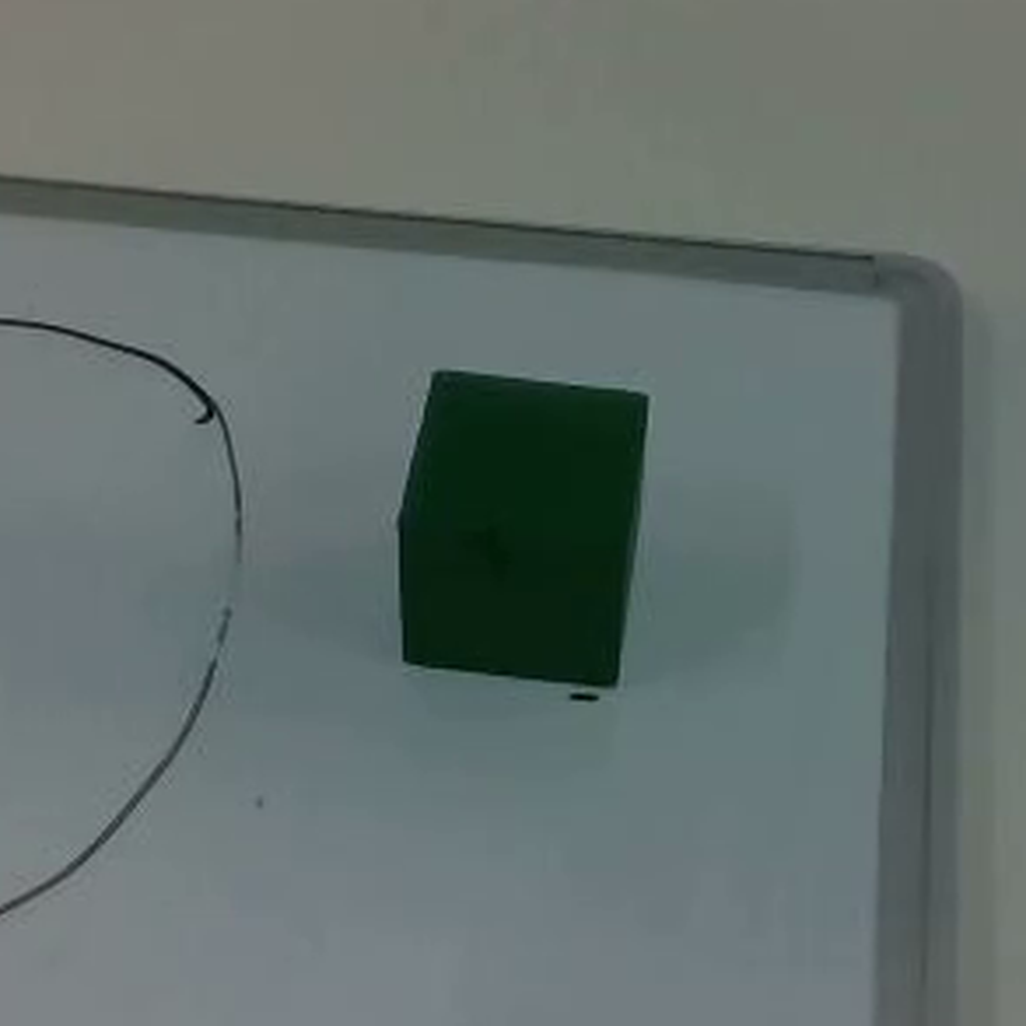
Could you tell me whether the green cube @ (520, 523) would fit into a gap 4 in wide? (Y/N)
Y.
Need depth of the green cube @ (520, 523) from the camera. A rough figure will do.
45 cm.
